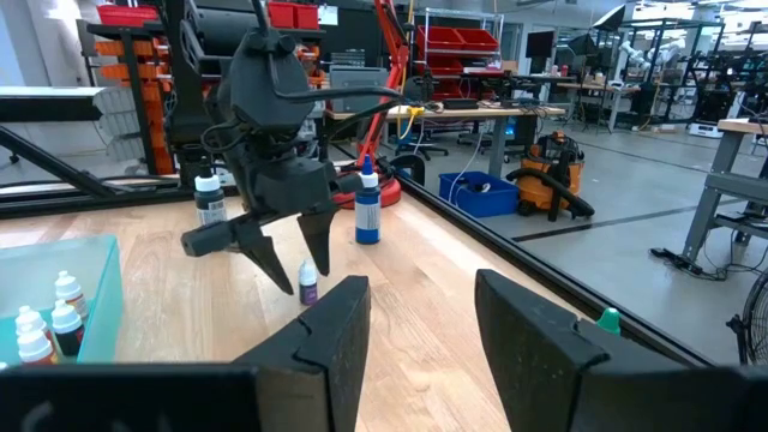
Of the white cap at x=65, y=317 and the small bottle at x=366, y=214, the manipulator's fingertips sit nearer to the white cap.
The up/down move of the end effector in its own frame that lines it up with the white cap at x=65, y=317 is 127 mm down.
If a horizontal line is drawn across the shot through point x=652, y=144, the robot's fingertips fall below it.
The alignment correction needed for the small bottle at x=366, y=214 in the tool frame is 37 mm left and 123 mm down.
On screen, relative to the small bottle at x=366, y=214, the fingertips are lower.
